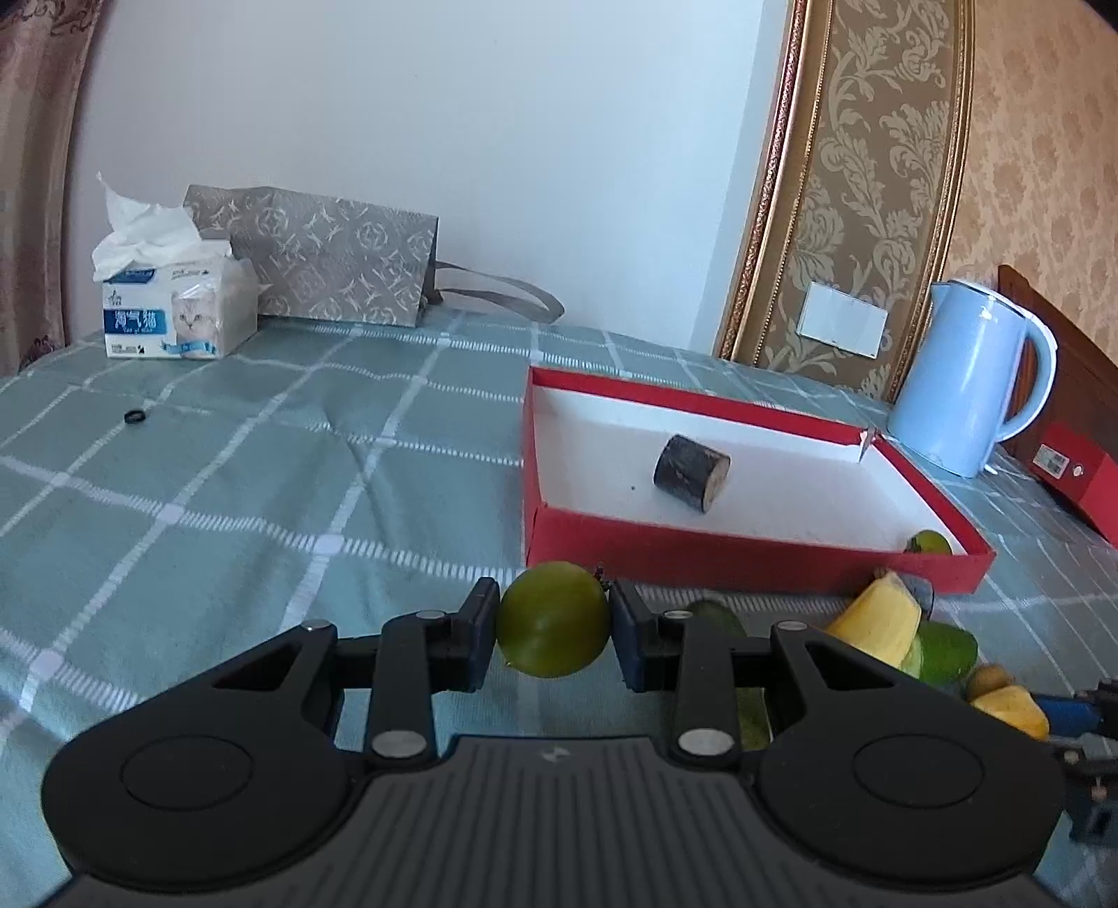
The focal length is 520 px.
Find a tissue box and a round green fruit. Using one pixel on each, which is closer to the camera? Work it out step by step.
Tissue box: at (195, 310), depth ≈ 33.7 cm
Round green fruit: at (553, 616), depth ≈ 12.8 cm
Depths: 12.8 < 33.7
Closer: round green fruit
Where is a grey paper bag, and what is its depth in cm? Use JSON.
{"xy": [335, 260], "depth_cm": 46.4}
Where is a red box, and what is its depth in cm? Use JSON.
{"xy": [615, 430], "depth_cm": 37.8}
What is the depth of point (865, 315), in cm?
74.0
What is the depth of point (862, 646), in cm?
18.6
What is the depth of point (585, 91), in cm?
64.8
